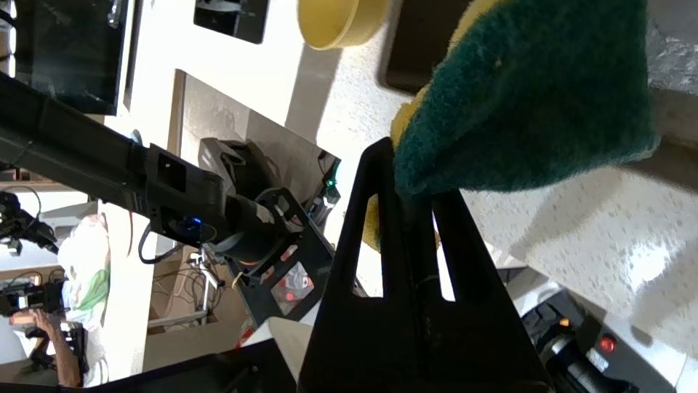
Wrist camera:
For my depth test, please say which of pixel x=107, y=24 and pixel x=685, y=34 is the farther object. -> Pixel x=107, y=24.
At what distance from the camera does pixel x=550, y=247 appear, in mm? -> 369 mm.
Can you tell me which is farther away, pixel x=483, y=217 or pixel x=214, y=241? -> Pixel x=214, y=241.
